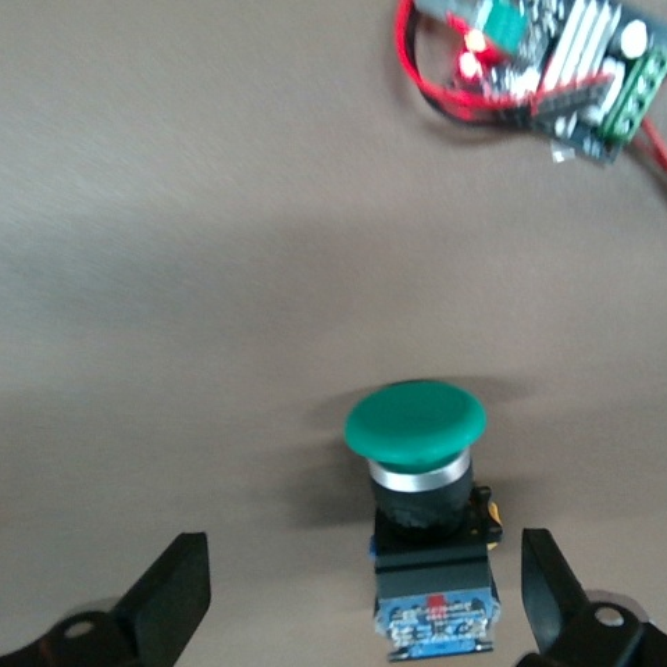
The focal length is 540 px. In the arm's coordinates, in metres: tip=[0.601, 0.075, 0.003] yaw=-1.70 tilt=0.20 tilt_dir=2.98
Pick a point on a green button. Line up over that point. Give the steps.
Green button: pixel (412, 427)
Spot straight below the gripper: (368, 543)
Gap right in the image ≈ 0.014 m
Gap up in the image ≈ 0.043 m
Image right, in the arm's axes = (cos(yaw), sin(yaw)) = (cos(-1.70), sin(-1.70)) = (-0.129, -0.992)
Image up, in the arm's axes = (-sin(yaw), cos(yaw)) = (0.992, -0.129)
Move = gap right · image right + gap up · image up = 0.014 · (-0.129, -0.992) + 0.043 · (0.992, -0.129) = (0.041, -0.019) m
Target = tip + move = (0.601, 0.075) + (0.041, -0.019) = (0.642, 0.056) m
Distance to move = √(0.041² + (-0.019)²) = 0.045 m
Lined up before moving (within 0.02 m)? 0.045 ≥ 0.02, so no
